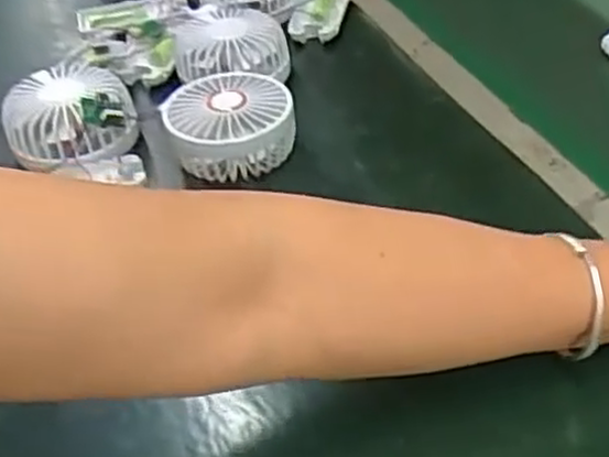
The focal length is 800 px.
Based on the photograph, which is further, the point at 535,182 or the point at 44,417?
the point at 535,182

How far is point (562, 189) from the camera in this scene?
53.2 cm

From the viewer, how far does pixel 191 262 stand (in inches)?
12.04

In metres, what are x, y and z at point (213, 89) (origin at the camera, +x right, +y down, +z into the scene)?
(-0.063, -0.097, 0.572)

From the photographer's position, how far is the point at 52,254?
0.276 meters

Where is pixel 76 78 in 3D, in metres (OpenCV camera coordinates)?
(-0.160, -0.107, 0.594)

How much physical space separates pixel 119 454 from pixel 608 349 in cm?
25.7

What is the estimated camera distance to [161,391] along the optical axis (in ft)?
1.101

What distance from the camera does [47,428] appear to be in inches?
16.71

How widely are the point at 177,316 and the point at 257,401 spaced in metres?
0.132

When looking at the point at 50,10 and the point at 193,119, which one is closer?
the point at 193,119

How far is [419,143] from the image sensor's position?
23.38 inches

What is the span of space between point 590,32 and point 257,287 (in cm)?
58.6

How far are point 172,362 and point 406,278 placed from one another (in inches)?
4.18

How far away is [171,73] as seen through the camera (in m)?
0.656

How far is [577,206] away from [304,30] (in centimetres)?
29.0

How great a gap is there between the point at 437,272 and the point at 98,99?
0.312m

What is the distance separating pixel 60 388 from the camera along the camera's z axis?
0.303 metres

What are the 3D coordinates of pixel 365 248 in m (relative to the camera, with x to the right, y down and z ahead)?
(0.027, 0.009, 0.352)

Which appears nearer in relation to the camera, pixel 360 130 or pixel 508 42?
pixel 360 130

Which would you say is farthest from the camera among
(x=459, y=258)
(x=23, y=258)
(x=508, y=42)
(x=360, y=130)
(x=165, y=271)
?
(x=508, y=42)

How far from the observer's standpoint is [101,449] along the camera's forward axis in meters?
0.413

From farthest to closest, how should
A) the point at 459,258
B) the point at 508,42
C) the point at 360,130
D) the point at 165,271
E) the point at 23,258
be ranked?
1. the point at 508,42
2. the point at 360,130
3. the point at 459,258
4. the point at 165,271
5. the point at 23,258
